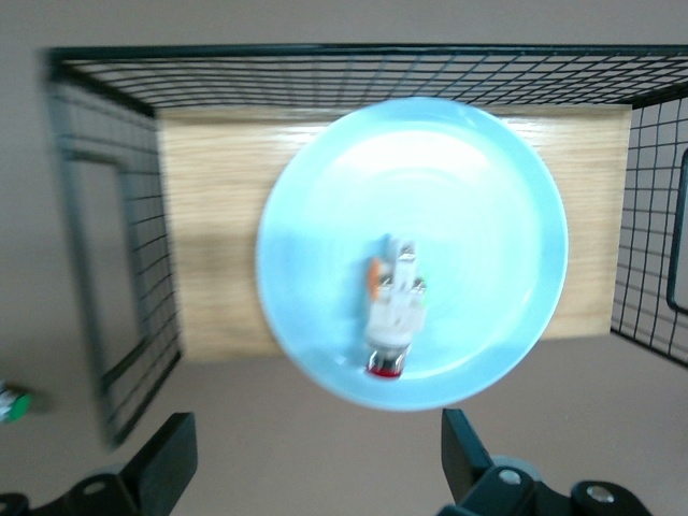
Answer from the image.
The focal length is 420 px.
Work out which of the surface at [662, 90] and the surface at [249, 413] is closer to the camera.
surface at [662, 90]

need distance the surface at [138, 210] to the surface at [177, 57]
Use m.
0.254

The surface at [145, 483] or the surface at [177, 57], which one's closer?
surface at [145, 483]

